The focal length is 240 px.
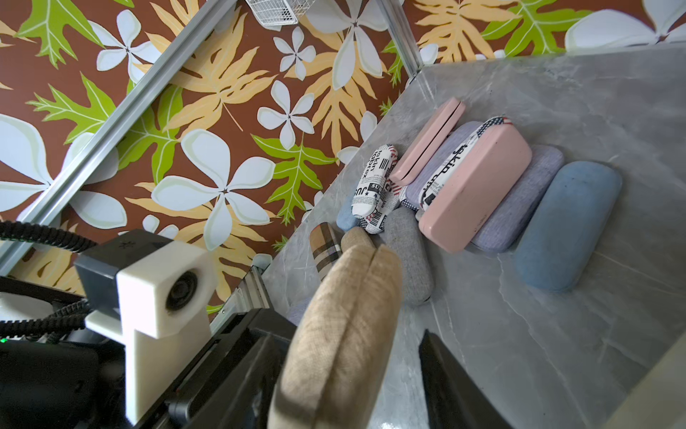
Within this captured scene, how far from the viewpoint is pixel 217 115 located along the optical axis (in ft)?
1.696

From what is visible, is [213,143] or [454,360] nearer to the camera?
[454,360]

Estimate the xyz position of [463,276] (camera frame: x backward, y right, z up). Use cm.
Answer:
(-34.8, 17.6, -8.4)

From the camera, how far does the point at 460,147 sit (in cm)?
34.3

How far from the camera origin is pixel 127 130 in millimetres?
430

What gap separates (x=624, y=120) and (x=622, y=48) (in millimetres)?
162

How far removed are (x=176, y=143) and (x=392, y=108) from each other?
0.528 metres

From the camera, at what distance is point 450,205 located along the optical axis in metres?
0.306

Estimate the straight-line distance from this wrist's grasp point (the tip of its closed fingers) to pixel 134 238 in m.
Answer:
0.107

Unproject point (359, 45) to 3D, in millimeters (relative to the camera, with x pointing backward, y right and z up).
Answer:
(-628, 49, 409)

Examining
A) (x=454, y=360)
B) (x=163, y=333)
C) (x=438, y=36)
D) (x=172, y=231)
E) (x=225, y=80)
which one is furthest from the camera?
(x=438, y=36)

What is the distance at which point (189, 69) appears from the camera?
1.523 feet

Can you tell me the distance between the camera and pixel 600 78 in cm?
36.6

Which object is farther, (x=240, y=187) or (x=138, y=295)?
(x=240, y=187)

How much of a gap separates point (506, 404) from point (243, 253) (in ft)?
2.007

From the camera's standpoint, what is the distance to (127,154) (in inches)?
18.15

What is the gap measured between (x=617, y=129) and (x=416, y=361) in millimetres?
395

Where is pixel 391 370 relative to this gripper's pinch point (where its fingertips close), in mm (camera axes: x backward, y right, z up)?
(-248, 71, -157)

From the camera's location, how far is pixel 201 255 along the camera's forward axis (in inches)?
4.78

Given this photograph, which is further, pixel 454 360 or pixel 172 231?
pixel 172 231

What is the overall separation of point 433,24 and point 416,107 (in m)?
0.192

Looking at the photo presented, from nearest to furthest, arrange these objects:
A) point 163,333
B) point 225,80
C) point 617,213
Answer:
point 163,333 → point 617,213 → point 225,80

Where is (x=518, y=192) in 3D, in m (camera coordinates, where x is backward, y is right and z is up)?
(-0.321, 0.237, 0.027)

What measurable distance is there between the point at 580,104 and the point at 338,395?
0.511m

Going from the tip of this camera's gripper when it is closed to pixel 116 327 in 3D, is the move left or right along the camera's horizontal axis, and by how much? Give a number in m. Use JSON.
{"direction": "left", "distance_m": 0.102}

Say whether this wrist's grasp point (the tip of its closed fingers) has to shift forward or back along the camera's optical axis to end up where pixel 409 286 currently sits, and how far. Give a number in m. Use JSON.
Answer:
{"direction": "forward", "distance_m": 0.258}

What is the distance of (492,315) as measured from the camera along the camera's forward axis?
0.997 feet
